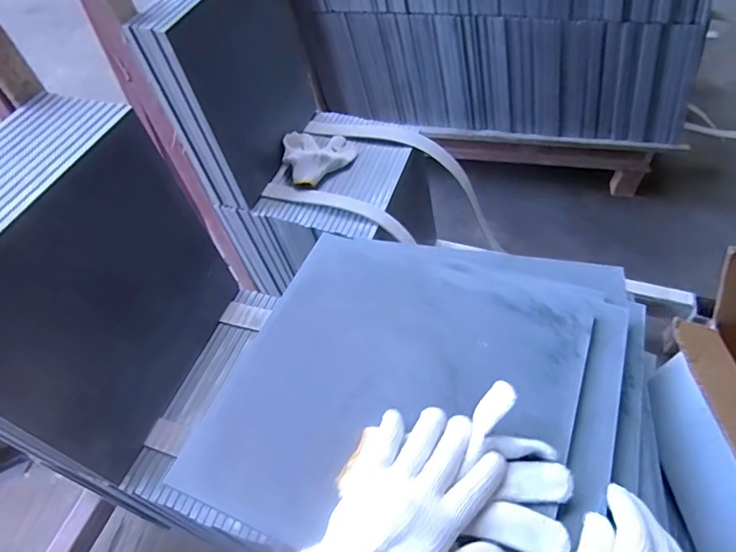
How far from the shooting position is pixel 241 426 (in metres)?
0.464

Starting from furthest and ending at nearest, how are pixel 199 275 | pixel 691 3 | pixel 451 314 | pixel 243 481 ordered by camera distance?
1. pixel 691 3
2. pixel 199 275
3. pixel 451 314
4. pixel 243 481

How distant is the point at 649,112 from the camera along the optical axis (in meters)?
1.308

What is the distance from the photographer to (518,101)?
1344 millimetres

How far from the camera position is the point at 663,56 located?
1197 millimetres

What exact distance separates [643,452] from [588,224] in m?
1.119

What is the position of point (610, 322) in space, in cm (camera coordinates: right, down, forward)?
(24.0, 4.6, 50.0)

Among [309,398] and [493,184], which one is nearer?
[309,398]

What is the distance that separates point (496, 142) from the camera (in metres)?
1.436

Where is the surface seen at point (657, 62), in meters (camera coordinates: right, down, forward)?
(0.693, -0.512, 1.209)

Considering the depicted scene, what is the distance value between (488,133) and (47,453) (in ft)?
4.105

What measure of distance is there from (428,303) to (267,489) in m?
0.232

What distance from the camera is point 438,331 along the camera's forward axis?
50.4cm

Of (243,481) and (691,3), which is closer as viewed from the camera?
(243,481)

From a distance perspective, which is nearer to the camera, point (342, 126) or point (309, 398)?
point (309, 398)

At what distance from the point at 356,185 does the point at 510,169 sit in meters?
0.807

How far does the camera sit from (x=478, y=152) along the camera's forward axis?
147.1 centimetres

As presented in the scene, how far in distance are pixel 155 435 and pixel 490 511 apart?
0.433 metres

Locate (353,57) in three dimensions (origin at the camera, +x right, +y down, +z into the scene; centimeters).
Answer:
(-3.8, -56.8, 131.2)

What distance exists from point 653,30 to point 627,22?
0.064 meters

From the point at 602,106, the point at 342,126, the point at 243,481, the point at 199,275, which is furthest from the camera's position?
the point at 602,106

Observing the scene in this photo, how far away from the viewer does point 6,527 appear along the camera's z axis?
1028mm

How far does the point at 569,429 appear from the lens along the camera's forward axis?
433mm
